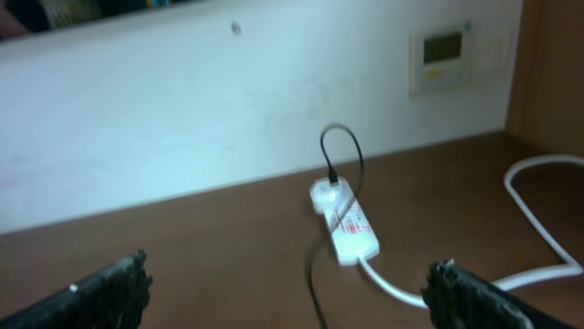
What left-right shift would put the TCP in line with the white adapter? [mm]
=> right 97 millimetres
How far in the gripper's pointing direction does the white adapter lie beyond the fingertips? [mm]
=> about 279 millimetres
